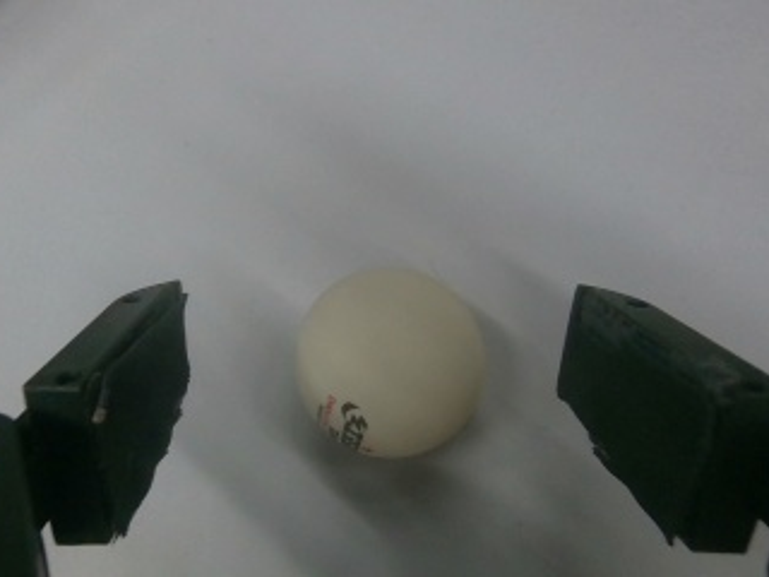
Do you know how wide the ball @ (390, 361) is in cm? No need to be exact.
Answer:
4
